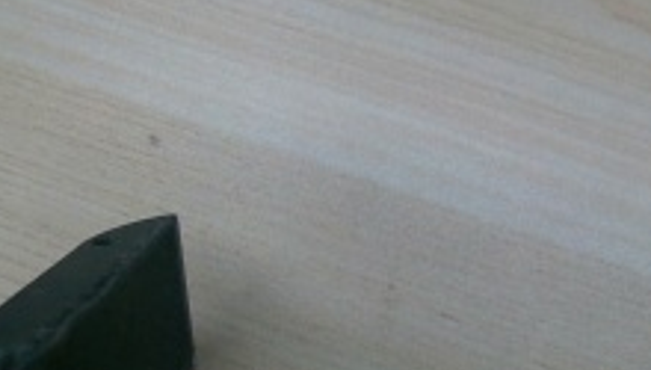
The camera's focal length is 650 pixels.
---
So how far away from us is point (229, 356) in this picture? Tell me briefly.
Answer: Roughly 101 mm from the viewpoint.
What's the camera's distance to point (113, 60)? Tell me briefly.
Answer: Close to 134 mm.
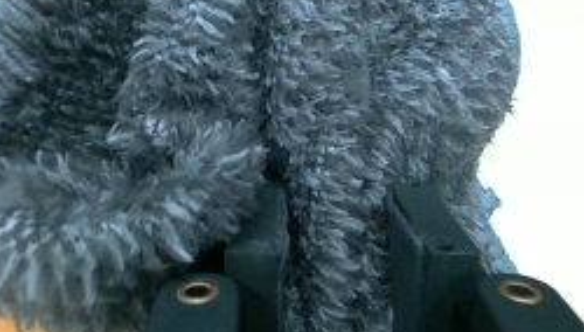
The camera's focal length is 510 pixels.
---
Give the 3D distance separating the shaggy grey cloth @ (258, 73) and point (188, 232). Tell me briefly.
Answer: I get 34 mm.
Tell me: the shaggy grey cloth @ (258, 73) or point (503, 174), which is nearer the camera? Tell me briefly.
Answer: The shaggy grey cloth @ (258, 73) is in front.
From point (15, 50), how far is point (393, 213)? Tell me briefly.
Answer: roughly 70 mm
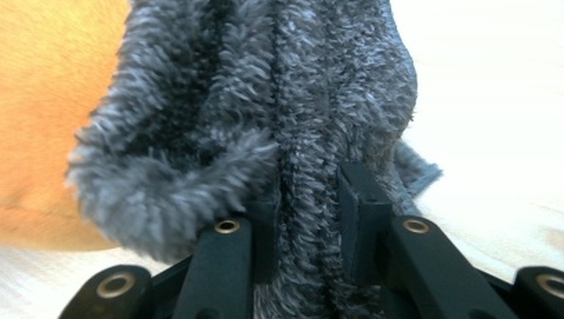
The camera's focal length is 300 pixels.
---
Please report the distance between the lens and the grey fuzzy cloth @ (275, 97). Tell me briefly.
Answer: Estimated at 91 mm.
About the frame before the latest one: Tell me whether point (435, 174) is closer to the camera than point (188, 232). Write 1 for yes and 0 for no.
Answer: 0
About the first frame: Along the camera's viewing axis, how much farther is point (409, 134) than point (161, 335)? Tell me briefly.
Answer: It's 39 mm farther away.
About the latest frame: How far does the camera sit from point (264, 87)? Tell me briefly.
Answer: Maybe 89 mm.
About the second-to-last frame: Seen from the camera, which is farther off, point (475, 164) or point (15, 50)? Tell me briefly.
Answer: Point (475, 164) is the farther one.
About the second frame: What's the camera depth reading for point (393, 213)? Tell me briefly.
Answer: Somewhere near 88 mm.
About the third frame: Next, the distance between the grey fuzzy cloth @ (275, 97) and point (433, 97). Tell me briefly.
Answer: Around 106 mm, point to point.
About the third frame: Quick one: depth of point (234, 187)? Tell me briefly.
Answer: 77 mm.
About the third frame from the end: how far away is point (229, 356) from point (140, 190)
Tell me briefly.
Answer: The distance is about 35 mm.
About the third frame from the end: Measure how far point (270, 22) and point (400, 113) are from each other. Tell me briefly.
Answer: I get 35 mm.
